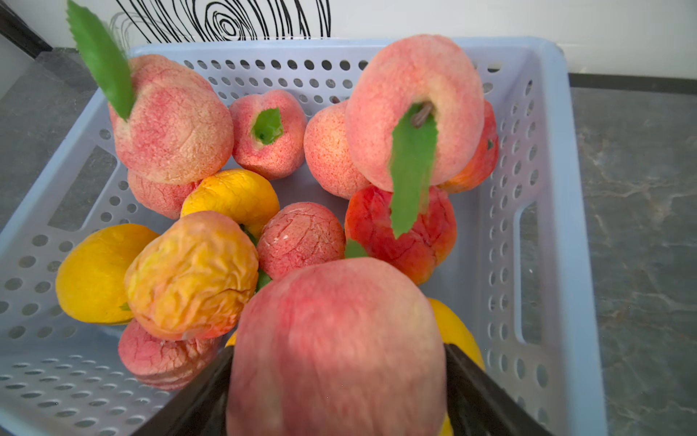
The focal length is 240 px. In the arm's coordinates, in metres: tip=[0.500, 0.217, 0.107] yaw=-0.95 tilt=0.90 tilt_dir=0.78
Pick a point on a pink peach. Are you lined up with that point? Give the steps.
Pink peach: pixel (336, 346)
Where the gripper would land if lowered straight down: (342, 355)
Error right in the picture ≈ 0.004 m
Error up in the picture ≈ 0.004 m
Picture right, in the arm's axes = (cos(yaw), sin(yaw)) = (cos(-0.95), sin(-0.95)) = (0.582, -0.813)
Picture up, in the arm's axes = (-sin(yaw), cos(yaw)) = (0.813, 0.582)
Move = error right · picture right + error up · picture up = 0.004 · (0.582, -0.813) + 0.004 · (0.813, 0.582) = (0.006, -0.001) m
New position = tip + move = (0.500, 0.217) + (0.006, -0.001) = (0.506, 0.216) m
Length of the move = √(0.006² + (-0.001)²) = 0.006 m
Lined up (within 0.02 m)? 0.006 < 0.02, so yes
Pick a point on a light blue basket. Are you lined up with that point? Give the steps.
Light blue basket: pixel (543, 226)
Where the gripper would land if lowered straight down: (342, 355)
Error right in the picture ≈ 0.093 m
Error up in the picture ≈ 0.051 m
Picture right, in the arm's axes = (cos(yaw), sin(yaw)) = (cos(-0.95), sin(-0.95)) = (0.582, -0.813)
Picture up, in the arm's axes = (-sin(yaw), cos(yaw)) = (0.813, 0.582)
Move = error right · picture right + error up · picture up = 0.093 · (0.582, -0.813) + 0.051 · (0.813, 0.582) = (0.096, -0.046) m
New position = tip + move = (0.500, 0.217) + (0.096, -0.046) = (0.596, 0.171) m
Length of the move = √(0.096² + (-0.046)²) = 0.106 m
Lined up (within 0.02 m)? 0.106 ≥ 0.02, so no
